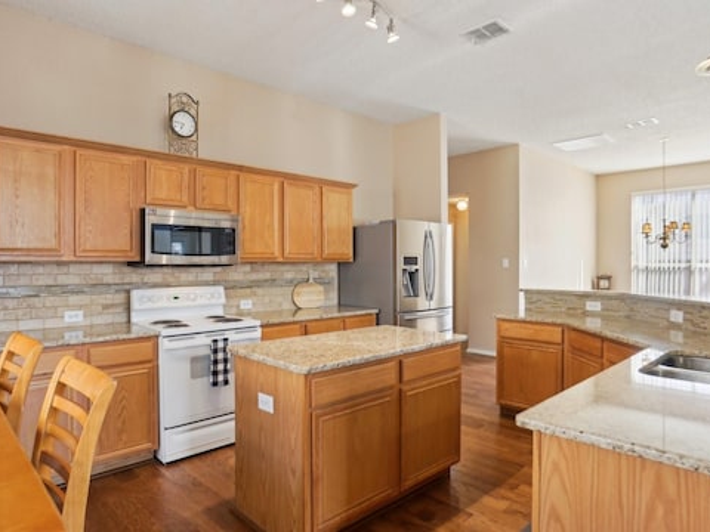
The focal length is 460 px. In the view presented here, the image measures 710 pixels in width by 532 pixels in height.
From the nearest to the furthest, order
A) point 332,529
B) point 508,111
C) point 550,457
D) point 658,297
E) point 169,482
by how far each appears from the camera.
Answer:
point 550,457 → point 332,529 → point 169,482 → point 658,297 → point 508,111

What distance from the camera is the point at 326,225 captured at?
4.51 metres

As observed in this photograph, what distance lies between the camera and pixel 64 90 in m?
3.24

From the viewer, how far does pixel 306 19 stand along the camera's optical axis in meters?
3.19

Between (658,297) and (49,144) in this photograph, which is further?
(658,297)

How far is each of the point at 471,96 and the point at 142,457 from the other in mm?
4203

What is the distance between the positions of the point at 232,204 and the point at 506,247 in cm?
408

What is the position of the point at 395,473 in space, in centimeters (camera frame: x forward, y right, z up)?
(242, 21, -109)

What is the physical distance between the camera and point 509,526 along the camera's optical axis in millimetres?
2320

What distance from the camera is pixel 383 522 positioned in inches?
92.8

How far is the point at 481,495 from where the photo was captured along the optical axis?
2624 mm

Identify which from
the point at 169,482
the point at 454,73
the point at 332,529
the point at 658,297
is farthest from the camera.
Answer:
the point at 454,73

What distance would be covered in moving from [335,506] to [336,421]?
39cm

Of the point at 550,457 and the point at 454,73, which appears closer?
the point at 550,457

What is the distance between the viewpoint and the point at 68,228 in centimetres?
297

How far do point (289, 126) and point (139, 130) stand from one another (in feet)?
4.91

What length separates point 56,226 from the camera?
293 centimetres

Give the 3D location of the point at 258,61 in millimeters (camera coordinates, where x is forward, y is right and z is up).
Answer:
(3848, -806, 1705)

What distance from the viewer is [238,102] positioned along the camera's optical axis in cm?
424

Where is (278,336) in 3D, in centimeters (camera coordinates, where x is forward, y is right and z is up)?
(373, -61, -57)

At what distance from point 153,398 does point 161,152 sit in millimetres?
1760

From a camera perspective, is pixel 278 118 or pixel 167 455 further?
pixel 278 118

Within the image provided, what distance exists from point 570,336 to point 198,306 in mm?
2949
